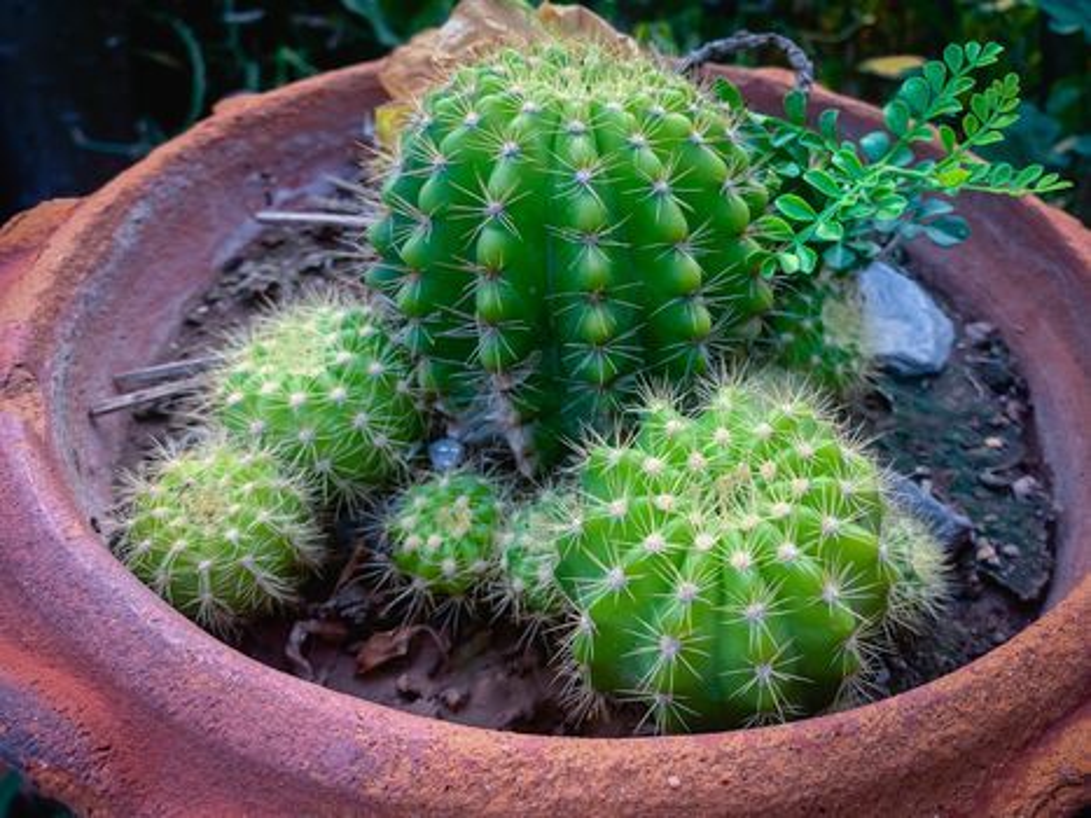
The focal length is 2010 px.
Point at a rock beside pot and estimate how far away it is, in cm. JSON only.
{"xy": [902, 323], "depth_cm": 64.6}
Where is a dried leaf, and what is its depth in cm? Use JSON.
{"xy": [393, 646], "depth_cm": 56.4}
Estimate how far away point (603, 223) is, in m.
0.52
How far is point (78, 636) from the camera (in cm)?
49.6
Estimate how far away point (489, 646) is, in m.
0.57
